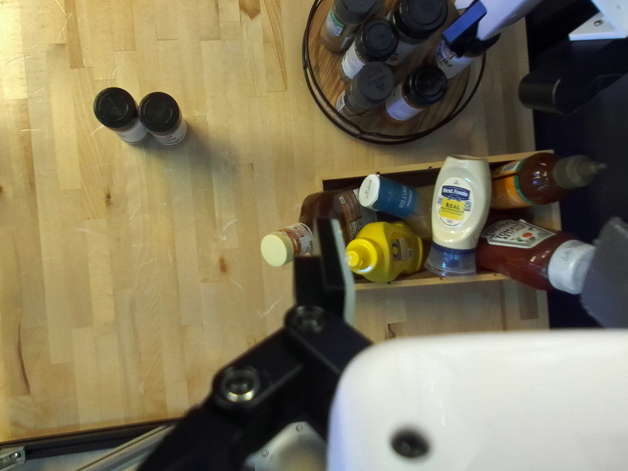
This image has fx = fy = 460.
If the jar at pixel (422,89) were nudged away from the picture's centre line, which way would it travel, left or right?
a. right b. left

a. right

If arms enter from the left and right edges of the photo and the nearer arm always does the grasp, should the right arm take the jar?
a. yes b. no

a. yes

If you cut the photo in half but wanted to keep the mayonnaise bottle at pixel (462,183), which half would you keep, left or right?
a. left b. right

b. right

